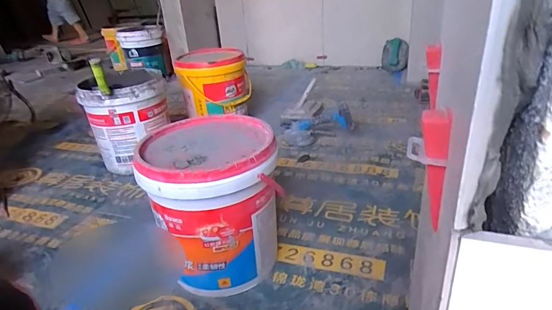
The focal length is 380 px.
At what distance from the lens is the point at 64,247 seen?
41.81 inches

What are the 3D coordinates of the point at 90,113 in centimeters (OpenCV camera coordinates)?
(-63.5, -14.2, 130.0)

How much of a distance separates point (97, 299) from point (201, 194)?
0.441 m

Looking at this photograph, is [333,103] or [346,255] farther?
[333,103]

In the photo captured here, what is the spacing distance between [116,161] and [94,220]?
269 millimetres

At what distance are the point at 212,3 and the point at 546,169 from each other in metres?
2.674

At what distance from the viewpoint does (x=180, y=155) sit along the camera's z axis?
81.2cm

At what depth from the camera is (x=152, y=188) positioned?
0.737 m

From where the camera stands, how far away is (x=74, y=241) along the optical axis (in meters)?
1.086

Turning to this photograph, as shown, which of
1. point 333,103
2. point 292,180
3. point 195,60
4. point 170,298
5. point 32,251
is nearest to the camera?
point 170,298

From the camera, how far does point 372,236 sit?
1.031m

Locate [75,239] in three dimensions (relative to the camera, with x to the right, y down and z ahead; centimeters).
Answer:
(-57.9, 24.5, 109.3)

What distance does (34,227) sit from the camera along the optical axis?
1.142 meters

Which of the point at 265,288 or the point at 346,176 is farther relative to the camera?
the point at 346,176

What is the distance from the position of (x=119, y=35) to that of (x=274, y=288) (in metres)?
1.914

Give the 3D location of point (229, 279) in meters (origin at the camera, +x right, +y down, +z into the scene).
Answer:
(-0.105, 0.284, 0.854)

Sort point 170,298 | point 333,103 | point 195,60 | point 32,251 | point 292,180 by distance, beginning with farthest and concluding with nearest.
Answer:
1. point 333,103
2. point 195,60
3. point 292,180
4. point 32,251
5. point 170,298

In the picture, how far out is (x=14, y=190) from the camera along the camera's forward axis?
132.3 centimetres

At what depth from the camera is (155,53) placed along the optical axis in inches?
92.10

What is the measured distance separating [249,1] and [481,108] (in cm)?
270.5

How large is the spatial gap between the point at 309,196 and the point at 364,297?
1.406ft

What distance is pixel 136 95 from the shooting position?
1278mm
